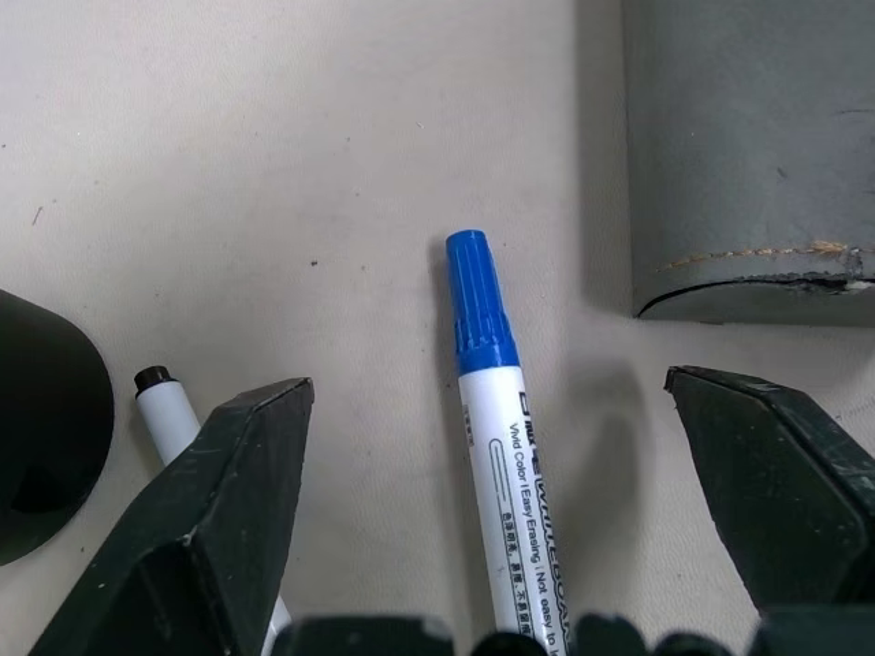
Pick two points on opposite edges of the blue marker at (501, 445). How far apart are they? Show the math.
Physical size ≈ 1.2 cm
Opposite edges: (470, 450), (534, 440)
Size in the image = √((534 − 470)² + (450 − 440)²) = 65 px
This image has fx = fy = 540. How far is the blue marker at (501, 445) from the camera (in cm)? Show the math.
Depth = focal length × physical size / size in the image = 540 × 1.2 / 65 = 10.0 cm
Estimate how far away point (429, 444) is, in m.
0.12
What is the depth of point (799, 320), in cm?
10.6
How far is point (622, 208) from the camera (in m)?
0.12
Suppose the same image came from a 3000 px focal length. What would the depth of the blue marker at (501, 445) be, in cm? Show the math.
Depth = focal length × physical size / size in the image = 3000 × 1.2 / 65 = 55.4 cm
